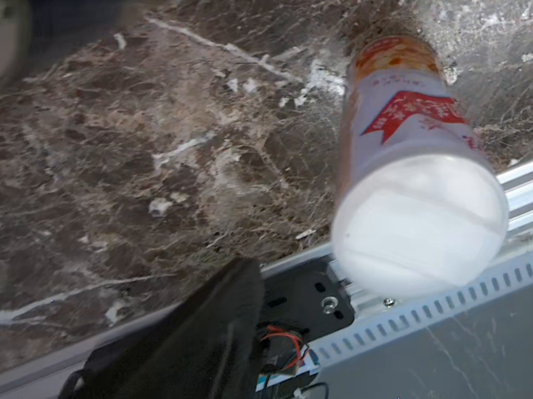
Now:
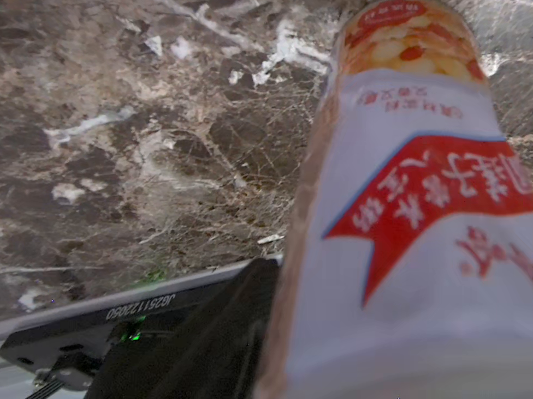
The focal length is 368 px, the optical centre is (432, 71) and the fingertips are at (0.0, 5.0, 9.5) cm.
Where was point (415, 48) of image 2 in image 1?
[397, 59]
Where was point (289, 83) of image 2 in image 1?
[318, 102]
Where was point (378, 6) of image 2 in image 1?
[374, 43]
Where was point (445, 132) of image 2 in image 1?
[415, 90]
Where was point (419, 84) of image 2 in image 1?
[400, 73]
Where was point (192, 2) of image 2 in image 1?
[258, 54]
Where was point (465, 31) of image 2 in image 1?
[430, 52]
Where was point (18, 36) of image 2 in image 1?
[148, 88]
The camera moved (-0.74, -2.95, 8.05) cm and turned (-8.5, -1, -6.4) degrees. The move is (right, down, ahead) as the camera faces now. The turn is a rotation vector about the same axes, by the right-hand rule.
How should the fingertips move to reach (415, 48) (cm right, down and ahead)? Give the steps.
Same point in image 1: (397, 59)
Lens distortion: small
Without the rotation = (397, 59) rotated by (8.5, 1, 6.4) degrees = (408, 0)
Parallax in y = 0 − 48 = -48 px
Pixels from centre = 0 − 71 = -71 px
Depth = (focal length × move down − pixels from centre × move ahead) ÷ parallax = (368 × (-2.95) − (-71) × 8.05) ÷ (-48) = (-1085.6 − (-571.55)) ÷ (-48) = -514.05 ÷ (-48) = 10.7 cm
Right of the camera = (x − centre x) × depth ÷ focal length = (415 − 432) × 10.7 ÷ 368 = -0.5 cm
Down from the camera = (y − centre y) × depth ÷ focal length = (48 − 71) × 10.7 ÷ 368 = -0.7 cm
From the fingertips = (right, down, depth) − fingertips = (-0.5, -0.7, 10.7) − (0.0, 5.0, 9.5) = (-0.5, -5.7, 1.2) cm
Would closing now pinch that exact spot? no
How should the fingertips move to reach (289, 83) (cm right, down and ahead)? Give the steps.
Same point in image 1: (318, 102)
Lens distortion: small
Without the rotation = (318, 102) rotated by (8.5, 1, 6.4) degrees = (325, 35)
Parallax in y = 35 − 83 = -48 px
Pixels from centre = 35 − 71 = -36 px
Depth = (focal length × move down − pixels from centre × move ahead) ÷ parallax = (368 × (-2.95) − (-36) × 8.05) ÷ (-48) = (-1085.6 − (-289.8)) ÷ (-48) = -795.8 ÷ (-48) = 16.6 cm
Right of the camera = (x − centre x) × depth ÷ focal length = (289 − 432) × 16.6 ÷ 368 = -6.5 cm
Down from the camera = (y − centre y) × depth ÷ focal length = (83 − 71) × 16.6 ÷ 368 = 0.5 cm
From the fingertips = (right, down, depth) − fingertips = (-6.5, 0.5, 16.6) − (0.0, 5.0, 9.5) = (-6.5, -4.5, 7.1) cm
Would closing now pinch that exact spot? no
